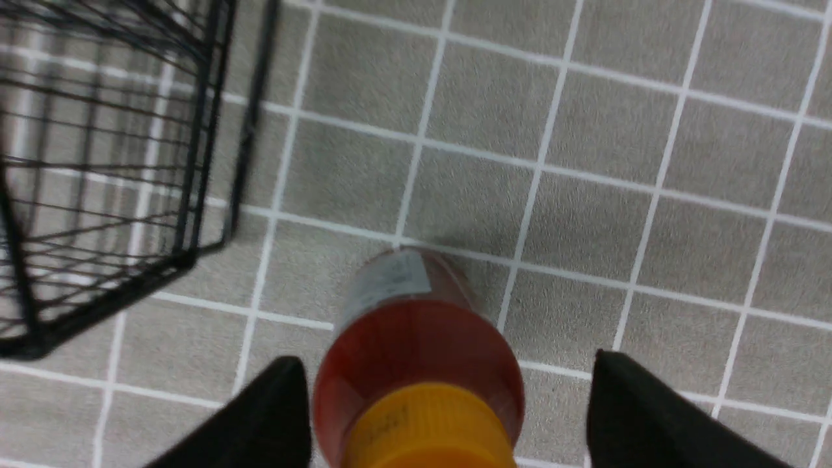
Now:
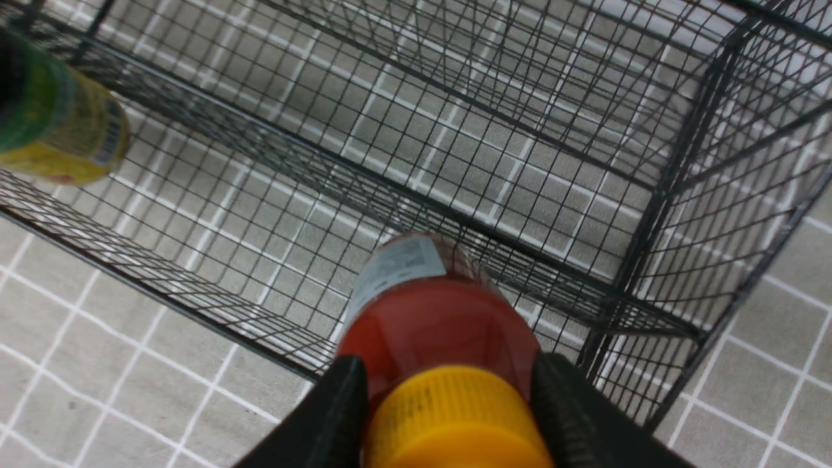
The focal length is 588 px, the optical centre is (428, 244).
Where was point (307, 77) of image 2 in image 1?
out of view
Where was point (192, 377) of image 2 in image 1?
out of view
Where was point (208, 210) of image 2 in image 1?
out of view
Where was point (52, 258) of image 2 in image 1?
out of view
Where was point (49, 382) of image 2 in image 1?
out of view
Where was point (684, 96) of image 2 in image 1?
out of view
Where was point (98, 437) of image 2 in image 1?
out of view
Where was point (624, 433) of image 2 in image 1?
on the gripper
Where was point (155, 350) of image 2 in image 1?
out of view
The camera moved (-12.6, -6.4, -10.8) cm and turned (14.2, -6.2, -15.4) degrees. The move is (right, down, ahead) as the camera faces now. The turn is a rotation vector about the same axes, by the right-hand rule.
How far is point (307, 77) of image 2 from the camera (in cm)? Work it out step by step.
In image 1: out of view, so can't triangulate
Estimated depth: about 36.6 cm
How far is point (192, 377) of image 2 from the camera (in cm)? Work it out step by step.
In image 1: out of view, so can't triangulate
Estimated depth: about 35.1 cm
